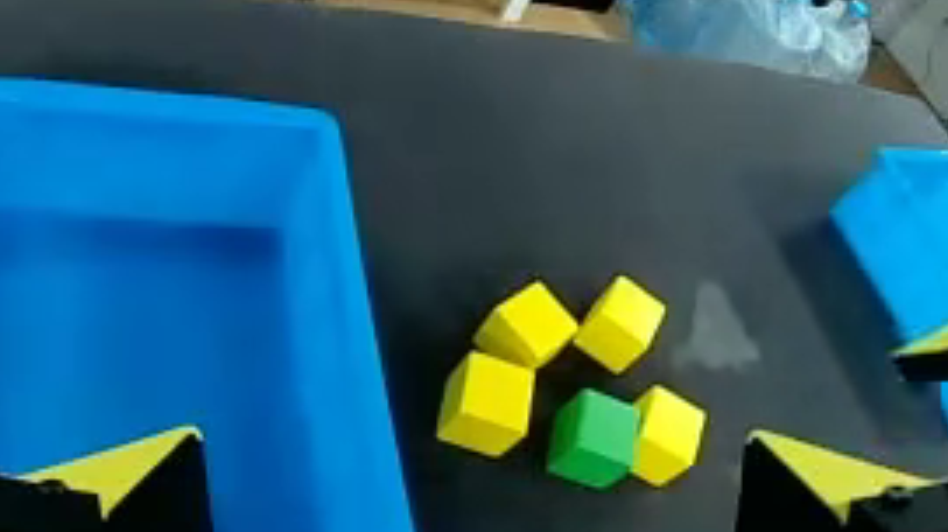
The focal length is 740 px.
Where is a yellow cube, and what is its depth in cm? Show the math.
Position in the image: (487, 393)
Endpoints: (444, 391), (530, 420)
Apparent size = sqrt((530 - 444)**2 + (420 - 391)**2) = 91 px
Actual size ~ 3.7 cm
Distance from the camera = focal length * actual size / apparent size = 740 * 3.7 / 91 = 30.1 cm
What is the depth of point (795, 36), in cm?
175.5
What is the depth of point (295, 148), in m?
0.294
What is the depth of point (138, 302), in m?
0.280
